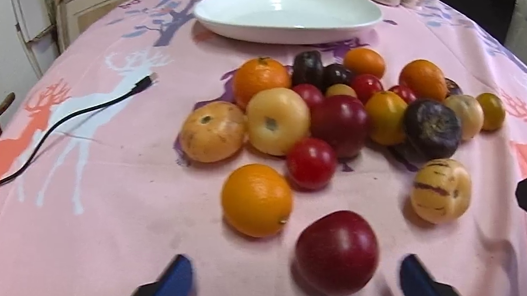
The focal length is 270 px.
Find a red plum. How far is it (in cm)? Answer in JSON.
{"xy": [336, 251], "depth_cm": 10.5}
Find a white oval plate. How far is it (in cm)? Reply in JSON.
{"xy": [288, 11], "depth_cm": 34.5}
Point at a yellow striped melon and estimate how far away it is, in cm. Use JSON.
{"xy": [440, 190], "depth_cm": 12.9}
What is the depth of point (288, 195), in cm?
13.1
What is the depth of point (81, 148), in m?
0.17
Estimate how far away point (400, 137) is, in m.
0.17
